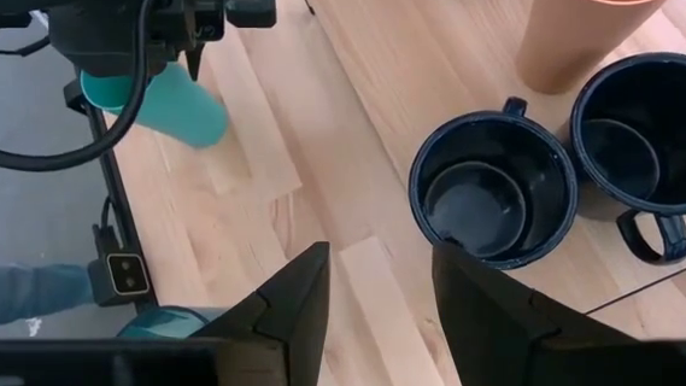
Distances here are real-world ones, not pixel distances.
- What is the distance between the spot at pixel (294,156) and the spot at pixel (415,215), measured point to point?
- 205 millimeters
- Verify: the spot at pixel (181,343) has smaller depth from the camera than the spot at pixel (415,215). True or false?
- true
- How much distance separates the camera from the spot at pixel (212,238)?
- 421 millimeters
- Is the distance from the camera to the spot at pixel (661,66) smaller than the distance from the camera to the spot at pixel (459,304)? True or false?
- false
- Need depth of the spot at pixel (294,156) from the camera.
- 420 millimeters
